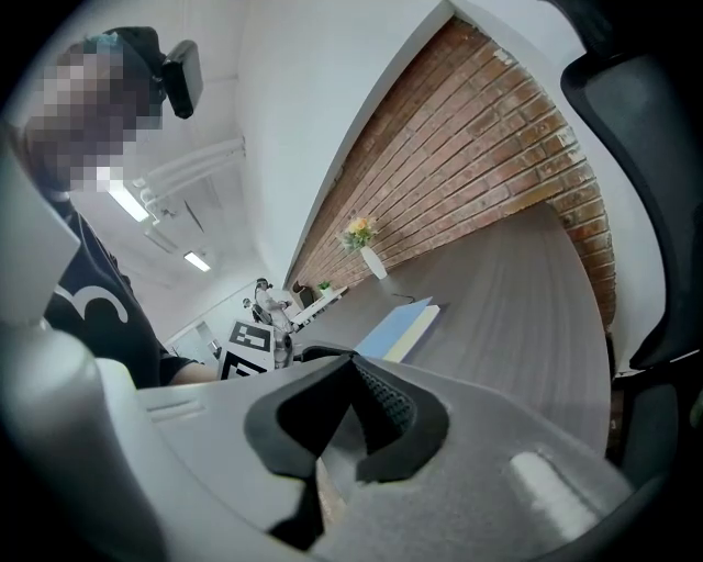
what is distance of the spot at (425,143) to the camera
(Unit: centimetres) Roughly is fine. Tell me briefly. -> The camera is separated from the spot at (425,143) by 52 centimetres.
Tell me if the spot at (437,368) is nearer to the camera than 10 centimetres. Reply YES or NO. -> NO.
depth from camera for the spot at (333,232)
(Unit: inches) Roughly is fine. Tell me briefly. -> Seen from the camera, the spot at (333,232) lies at a depth of 53 inches.
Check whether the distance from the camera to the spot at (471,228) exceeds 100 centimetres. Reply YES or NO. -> NO.
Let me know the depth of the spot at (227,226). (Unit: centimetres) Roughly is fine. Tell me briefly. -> The spot at (227,226) appears at a camera distance of 286 centimetres.
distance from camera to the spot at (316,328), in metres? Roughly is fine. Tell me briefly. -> Relative to the camera, the spot at (316,328) sits at a depth of 0.85 metres.
